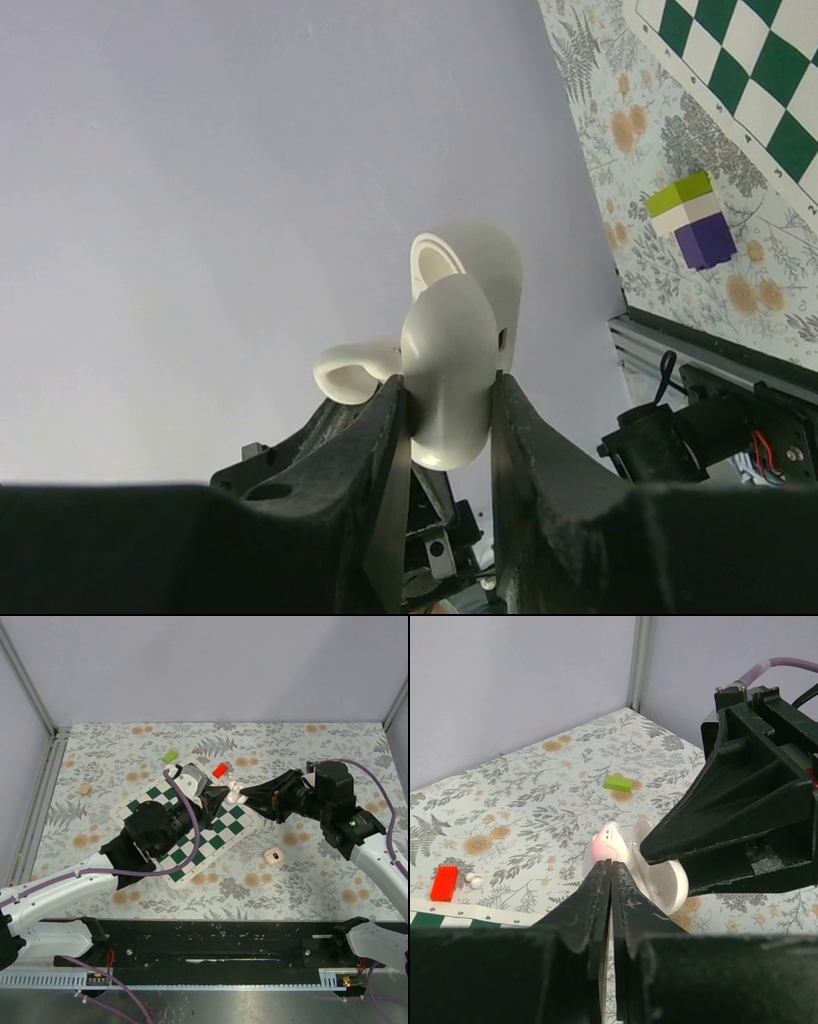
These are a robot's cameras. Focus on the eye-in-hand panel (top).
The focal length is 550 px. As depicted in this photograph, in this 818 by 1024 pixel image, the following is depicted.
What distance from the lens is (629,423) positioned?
1.742ft

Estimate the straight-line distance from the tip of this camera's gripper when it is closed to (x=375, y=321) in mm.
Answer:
678

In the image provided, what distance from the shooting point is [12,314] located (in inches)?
31.07

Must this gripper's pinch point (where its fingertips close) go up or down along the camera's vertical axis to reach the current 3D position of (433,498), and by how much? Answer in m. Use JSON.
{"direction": "down", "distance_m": 0.054}

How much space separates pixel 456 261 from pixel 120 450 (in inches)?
33.54

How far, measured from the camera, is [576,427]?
2.871 ft

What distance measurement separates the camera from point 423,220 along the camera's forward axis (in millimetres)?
801

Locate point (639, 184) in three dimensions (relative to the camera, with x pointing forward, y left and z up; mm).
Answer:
(594, -255, 137)

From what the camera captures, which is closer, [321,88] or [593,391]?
[321,88]

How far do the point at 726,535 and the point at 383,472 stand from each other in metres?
0.063

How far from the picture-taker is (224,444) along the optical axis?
2.766ft

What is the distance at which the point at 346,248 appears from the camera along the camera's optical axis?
80.2cm

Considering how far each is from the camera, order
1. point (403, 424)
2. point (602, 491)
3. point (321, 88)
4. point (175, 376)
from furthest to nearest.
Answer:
1. point (175, 376)
2. point (321, 88)
3. point (403, 424)
4. point (602, 491)

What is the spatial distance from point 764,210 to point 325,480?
453mm

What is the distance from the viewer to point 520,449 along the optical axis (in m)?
0.088

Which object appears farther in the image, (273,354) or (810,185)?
(273,354)

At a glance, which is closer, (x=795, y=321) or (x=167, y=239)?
(x=795, y=321)

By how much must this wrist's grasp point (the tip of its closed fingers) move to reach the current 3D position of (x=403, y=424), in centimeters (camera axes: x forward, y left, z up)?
(-3.1, 1.3, -0.5)

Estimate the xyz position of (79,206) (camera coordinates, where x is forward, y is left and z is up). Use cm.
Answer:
(76.9, 43.6, 13.3)

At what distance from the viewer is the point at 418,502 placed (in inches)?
8.91

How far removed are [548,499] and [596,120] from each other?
65.4 cm

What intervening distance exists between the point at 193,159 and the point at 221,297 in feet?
0.623

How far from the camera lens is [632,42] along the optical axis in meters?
0.505

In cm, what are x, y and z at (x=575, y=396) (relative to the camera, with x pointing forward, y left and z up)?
(86.5, -26.8, -14.2)

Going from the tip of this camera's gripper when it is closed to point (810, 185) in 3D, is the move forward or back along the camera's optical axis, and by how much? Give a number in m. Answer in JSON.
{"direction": "forward", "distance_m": 0.206}

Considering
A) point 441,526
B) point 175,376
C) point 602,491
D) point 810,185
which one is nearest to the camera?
point 602,491

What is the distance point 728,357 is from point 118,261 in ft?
2.533
